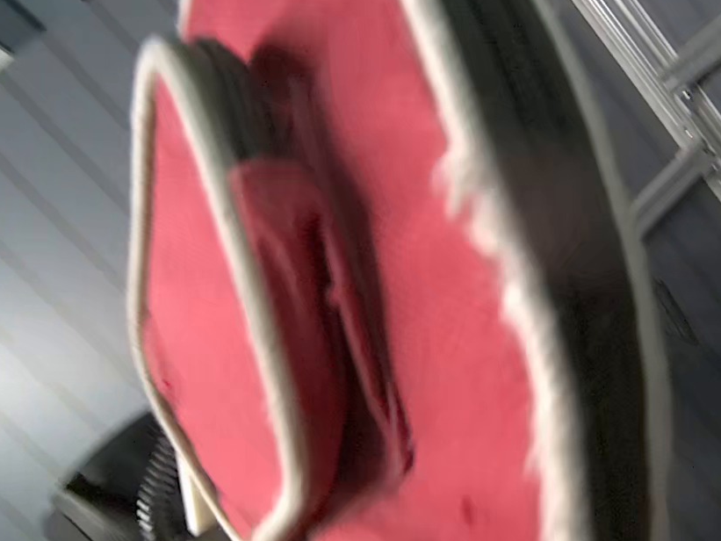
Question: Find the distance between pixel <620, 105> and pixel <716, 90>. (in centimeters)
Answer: It comes to 12.1cm.

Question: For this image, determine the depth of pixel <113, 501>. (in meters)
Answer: It's roughly 0.281m from the lens.

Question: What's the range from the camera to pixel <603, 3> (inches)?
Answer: Somewhere near 28.6in.

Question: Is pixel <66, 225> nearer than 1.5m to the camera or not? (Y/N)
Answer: Y

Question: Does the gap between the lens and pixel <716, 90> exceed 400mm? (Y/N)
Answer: Y

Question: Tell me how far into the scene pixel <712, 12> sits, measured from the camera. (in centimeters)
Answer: The camera is 60.2cm from pixel <712, 12>.

